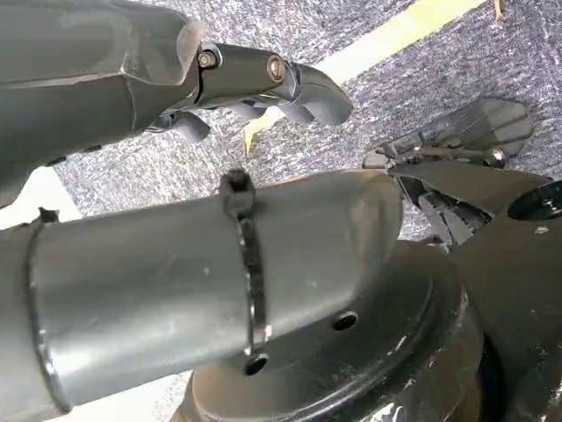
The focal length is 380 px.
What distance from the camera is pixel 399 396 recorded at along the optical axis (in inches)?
3.96

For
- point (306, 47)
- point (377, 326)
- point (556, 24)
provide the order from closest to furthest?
1. point (377, 326)
2. point (556, 24)
3. point (306, 47)

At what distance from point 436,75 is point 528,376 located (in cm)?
52.3

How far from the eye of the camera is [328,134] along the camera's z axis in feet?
2.192

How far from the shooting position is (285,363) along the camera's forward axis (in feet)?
0.400

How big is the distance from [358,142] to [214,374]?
56.4 centimetres

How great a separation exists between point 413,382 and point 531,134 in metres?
0.558

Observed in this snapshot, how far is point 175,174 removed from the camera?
0.858 meters

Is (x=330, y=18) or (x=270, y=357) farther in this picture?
(x=330, y=18)

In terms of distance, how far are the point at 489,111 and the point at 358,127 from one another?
189 millimetres

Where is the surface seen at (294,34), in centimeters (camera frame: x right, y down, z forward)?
(2.1, -29.1, 62.4)

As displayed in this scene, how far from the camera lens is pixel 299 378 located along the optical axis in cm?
11.5

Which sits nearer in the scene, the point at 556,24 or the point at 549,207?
the point at 549,207

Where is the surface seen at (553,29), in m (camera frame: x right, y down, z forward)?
(0.340, -0.227, 0.491)

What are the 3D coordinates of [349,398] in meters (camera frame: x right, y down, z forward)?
(0.019, 0.051, 0.104)

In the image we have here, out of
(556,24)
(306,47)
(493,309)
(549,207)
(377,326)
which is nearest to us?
(377,326)

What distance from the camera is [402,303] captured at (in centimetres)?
12.3

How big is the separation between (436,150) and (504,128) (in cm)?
9.4

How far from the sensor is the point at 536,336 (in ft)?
0.466

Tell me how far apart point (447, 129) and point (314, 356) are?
539mm

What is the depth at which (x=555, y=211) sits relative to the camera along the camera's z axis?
0.243m

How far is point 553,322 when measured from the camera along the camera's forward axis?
14.6 centimetres

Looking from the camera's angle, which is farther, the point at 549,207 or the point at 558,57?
the point at 558,57
